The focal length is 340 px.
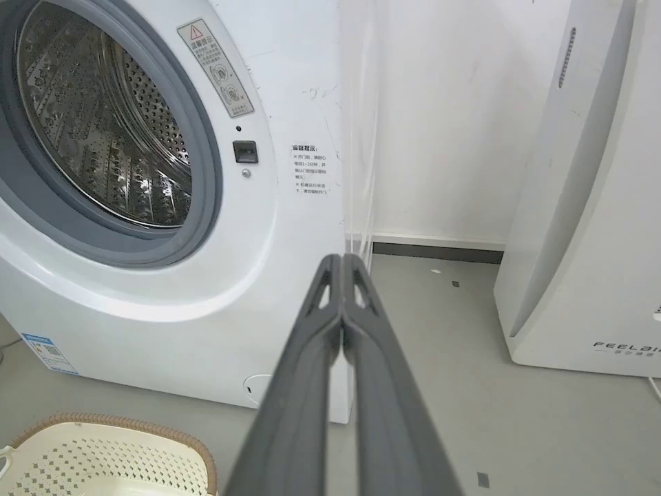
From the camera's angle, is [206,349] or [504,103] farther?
[504,103]

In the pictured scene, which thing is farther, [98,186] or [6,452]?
[98,186]

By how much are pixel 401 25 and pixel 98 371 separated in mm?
877

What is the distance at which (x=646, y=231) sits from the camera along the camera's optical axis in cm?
43.3

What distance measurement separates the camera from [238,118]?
313 mm

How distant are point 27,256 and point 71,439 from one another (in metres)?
0.28

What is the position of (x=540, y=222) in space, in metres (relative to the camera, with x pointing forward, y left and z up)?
(0.547, -0.344, 0.042)

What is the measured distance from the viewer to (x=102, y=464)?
1.672 feet

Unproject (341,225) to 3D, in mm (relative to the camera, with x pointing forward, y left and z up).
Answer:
(336, -11, 22)

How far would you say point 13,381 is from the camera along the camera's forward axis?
0.69m

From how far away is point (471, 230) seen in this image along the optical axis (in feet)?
2.85

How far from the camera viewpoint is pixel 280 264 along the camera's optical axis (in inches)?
14.95

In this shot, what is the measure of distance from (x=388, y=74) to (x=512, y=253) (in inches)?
17.73

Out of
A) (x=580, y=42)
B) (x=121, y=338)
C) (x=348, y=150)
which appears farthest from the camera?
(x=121, y=338)

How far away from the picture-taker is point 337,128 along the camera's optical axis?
28.2cm

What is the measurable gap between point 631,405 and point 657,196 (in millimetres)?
418

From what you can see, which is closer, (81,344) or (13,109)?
(13,109)

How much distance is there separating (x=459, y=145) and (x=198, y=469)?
30.30 inches

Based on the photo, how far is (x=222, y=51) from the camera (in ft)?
0.93

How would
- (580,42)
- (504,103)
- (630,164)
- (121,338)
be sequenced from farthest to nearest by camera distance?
(504,103)
(121,338)
(580,42)
(630,164)

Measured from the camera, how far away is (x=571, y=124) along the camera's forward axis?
0.46 metres

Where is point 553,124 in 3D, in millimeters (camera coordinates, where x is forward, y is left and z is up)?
(507, -343, 190)

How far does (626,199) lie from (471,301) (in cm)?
44.7
